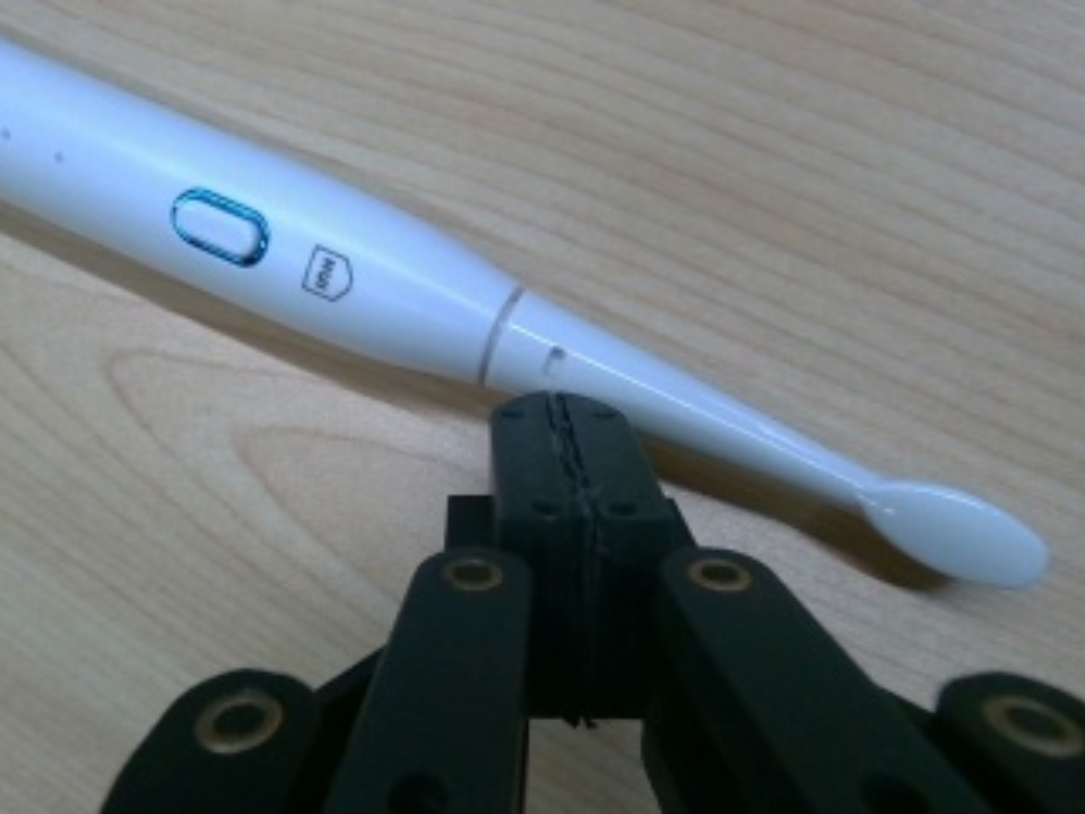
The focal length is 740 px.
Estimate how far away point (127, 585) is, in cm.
11.6
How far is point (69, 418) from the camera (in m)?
0.124
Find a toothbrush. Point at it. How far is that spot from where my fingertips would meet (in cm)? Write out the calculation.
Where the fingertips would meet: pixel (548, 449), depth ≈ 11.2 cm
Toothbrush: pixel (286, 239), depth ≈ 11.2 cm
Ahead = object depth − fingertip depth = 11.2 − 11.2 = 0.0 cm
Right of the fingertips ≈ -4.0 cm
Down from the fingertips ≈ -3.2 cm
Straight-line distance = √(ahead² + right² + down²) = √(0.0² + (-4.0)² + (-3.2)²) = 5.1 cm
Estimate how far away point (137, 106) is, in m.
0.120
